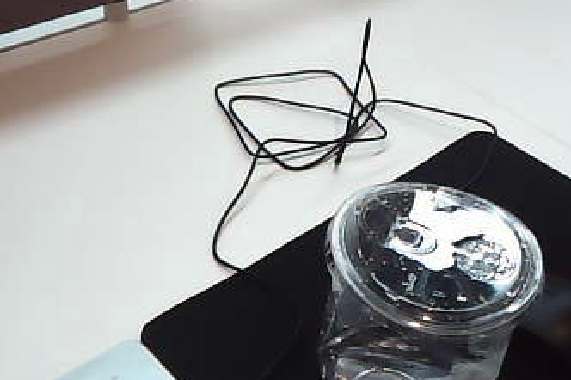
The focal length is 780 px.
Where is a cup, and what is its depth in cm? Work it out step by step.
Position in the image: (434, 267)
Opposite edges: (324, 320), (511, 332)
Span in pixels = sqrt((511 - 324)^2 + (332 - 320)^2) = 187 px
Physical span: about 8.7 cm
Distance = focal length * physical span / span in pixels = 780 * 8.7 / 187 = 36.3 cm
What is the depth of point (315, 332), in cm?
49.5
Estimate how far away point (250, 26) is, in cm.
77.1
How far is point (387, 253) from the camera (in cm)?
34.7
